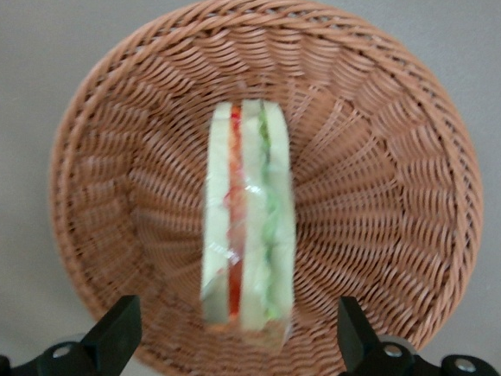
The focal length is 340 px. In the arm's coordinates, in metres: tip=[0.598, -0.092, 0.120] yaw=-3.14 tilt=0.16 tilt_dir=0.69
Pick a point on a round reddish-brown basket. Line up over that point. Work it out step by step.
Round reddish-brown basket: at (388, 185)
Going straight down, the gripper lands at: (241, 301)
Gap right in the image: about 0.091 m
Gap up in the image: about 0.034 m
Image right, in the arm's axes = (cos(yaw), sin(yaw)) = (cos(-3.14), sin(-3.14)) = (-1.000, -0.002)
Image up, in the arm's axes = (-sin(yaw), cos(yaw)) = (0.002, -1.000)
Move = gap right * image right + gap up * image up = 0.091 * (-1.000, -0.002) + 0.034 * (0.002, -1.000) = (-0.091, -0.034) m
New position = tip + move = (0.598, -0.092) + (-0.091, -0.034) = (0.507, -0.126) m
Distance to move = sqrt((-0.091)^2 + (-0.034)^2) = 0.097 m
Lined up to begin with (within 0.02 m)? 0.097 >= 0.02, so no
